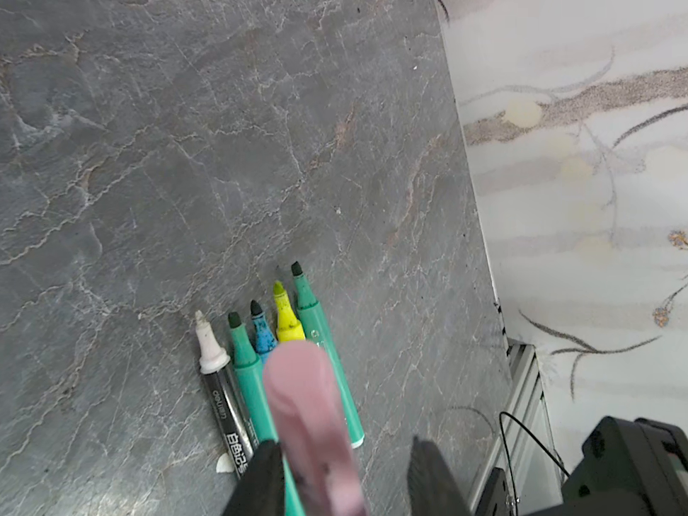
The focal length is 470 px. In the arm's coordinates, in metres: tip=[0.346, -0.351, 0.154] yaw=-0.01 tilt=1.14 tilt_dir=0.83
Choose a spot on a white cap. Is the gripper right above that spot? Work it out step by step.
White cap: pixel (215, 357)
Going straight down, the gripper lands at: (21, 408)
Offset right in the picture ≈ 0.076 m
Offset up in the picture ≈ 0.014 m
Picture right, in the arm's axes = (cos(yaw), sin(yaw)) = (cos(-0.01), sin(-0.01)) = (1.000, -0.010)
Picture up, in the arm's axes = (-sin(yaw), cos(yaw)) = (0.010, 1.000)
Move = offset right * picture right + offset up * picture up = 0.076 * (1.000, -0.010) + 0.014 * (0.010, 1.000) = (0.076, 0.013) m
Goal = tip + move = (0.346, -0.351) + (0.076, 0.013) = (0.422, -0.338) m
Distance to move = sqrt(0.076^2 + 0.013^2) = 0.077 m
Lined up (within 0.02 m)? 0.077 >= 0.02, so no
